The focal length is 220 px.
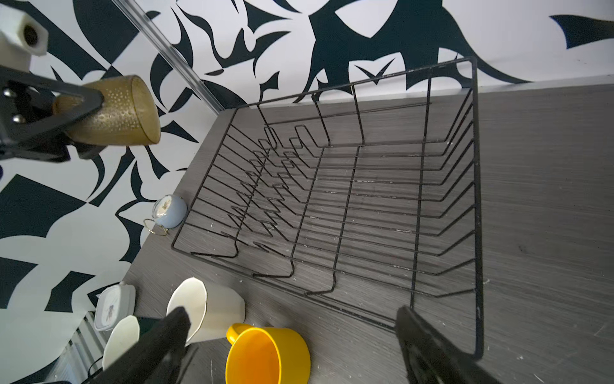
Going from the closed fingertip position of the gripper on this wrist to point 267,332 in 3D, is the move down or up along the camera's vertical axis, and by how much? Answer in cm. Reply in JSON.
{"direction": "down", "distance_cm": 11.2}

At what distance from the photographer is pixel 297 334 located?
0.33 metres

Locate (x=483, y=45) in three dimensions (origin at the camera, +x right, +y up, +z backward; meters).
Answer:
(0.323, 0.235, -0.364)

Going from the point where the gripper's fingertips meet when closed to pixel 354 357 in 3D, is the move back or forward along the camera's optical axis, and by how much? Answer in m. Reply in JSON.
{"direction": "forward", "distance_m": 0.202}

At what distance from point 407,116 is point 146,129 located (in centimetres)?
44.5

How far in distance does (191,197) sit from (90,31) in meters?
0.46

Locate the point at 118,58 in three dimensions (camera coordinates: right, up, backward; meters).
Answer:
(-0.485, 0.353, -0.597)

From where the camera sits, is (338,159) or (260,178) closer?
(338,159)

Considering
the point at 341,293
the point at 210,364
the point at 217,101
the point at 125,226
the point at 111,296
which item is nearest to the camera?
the point at 341,293

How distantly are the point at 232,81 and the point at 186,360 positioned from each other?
75.4 centimetres

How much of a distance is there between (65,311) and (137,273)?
0.711 ft

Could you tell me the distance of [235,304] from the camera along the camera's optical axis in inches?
14.60

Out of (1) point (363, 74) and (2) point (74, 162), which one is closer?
(1) point (363, 74)

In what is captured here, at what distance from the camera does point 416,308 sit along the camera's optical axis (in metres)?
0.29

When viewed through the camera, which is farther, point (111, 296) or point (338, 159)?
point (111, 296)

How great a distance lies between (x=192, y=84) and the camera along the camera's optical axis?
2.481 ft

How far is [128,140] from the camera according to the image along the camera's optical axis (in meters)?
0.24

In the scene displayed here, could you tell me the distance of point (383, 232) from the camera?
35.0cm

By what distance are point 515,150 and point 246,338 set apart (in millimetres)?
467

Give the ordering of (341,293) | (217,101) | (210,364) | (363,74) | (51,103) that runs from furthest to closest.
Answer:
(217,101)
(363,74)
(210,364)
(341,293)
(51,103)

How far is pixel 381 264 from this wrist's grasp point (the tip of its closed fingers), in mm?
279

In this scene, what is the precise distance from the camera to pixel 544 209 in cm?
27.8

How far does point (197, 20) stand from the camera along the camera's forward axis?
0.56 meters

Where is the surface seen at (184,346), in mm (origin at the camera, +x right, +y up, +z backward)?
(-39, -52, -78)

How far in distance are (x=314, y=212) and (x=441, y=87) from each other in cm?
36.0

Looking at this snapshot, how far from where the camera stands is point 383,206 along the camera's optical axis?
0.37m

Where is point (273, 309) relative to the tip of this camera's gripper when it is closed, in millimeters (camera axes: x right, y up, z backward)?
(-33, -141, -284)
